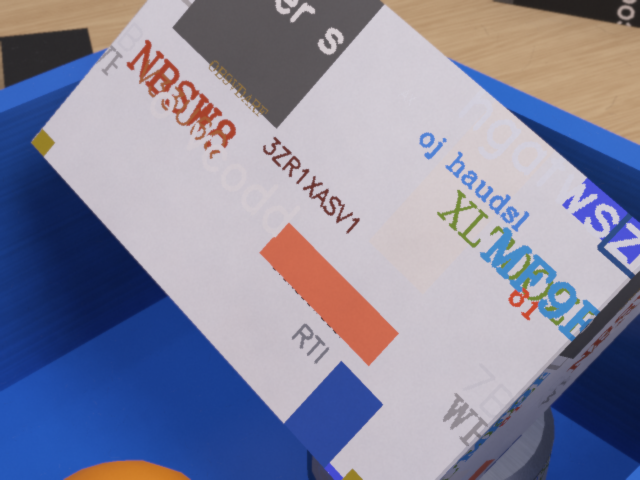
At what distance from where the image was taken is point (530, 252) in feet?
0.938

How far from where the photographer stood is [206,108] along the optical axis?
327mm

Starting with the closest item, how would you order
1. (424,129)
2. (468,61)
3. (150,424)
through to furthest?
1. (424,129)
2. (150,424)
3. (468,61)

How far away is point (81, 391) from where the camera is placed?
1.412 feet

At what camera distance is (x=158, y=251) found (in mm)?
326

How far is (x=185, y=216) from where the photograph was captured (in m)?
0.324

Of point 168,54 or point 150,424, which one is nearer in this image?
point 168,54

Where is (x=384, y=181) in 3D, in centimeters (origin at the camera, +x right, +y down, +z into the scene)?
(1.8, -1.6, 30.3)

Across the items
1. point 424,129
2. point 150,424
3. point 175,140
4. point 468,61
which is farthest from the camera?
point 468,61

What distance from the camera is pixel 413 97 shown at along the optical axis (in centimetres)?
30.3

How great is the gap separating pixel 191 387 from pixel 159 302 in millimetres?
54

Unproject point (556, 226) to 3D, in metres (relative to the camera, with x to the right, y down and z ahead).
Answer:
(0.061, -0.003, 0.284)

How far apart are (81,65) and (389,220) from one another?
153 millimetres

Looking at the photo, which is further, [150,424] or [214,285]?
[150,424]

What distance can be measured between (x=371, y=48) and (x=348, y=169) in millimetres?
35

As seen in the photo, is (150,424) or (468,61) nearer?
(150,424)

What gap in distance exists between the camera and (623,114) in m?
0.609

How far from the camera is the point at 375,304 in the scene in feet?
0.982

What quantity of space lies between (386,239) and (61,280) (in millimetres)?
173

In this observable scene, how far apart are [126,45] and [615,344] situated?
19.6 centimetres

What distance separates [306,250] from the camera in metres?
0.309

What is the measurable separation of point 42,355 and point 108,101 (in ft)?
0.457

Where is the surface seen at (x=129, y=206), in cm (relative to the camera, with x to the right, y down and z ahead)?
(-5.7, -1.0, 33.2)
